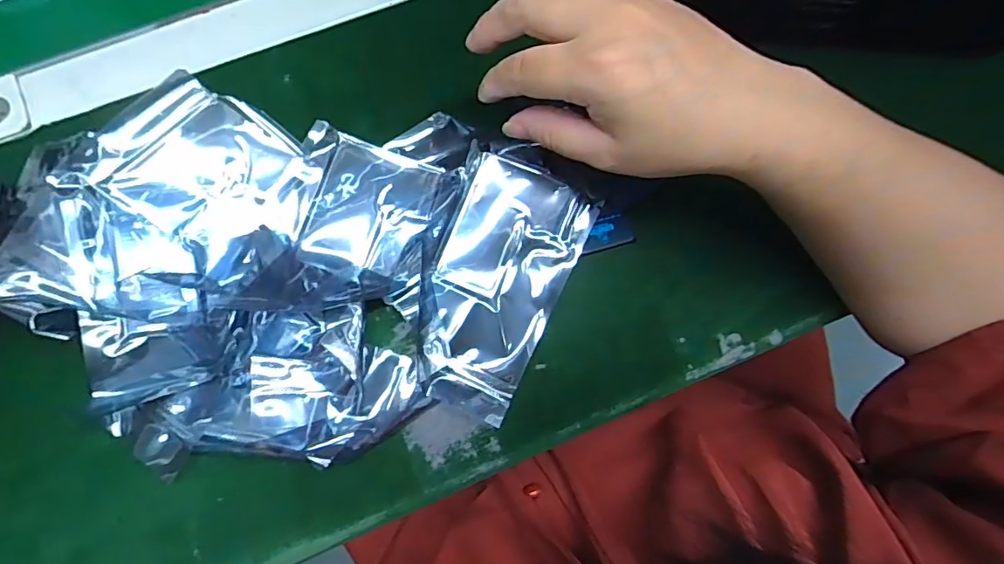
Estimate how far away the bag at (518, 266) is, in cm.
30.2
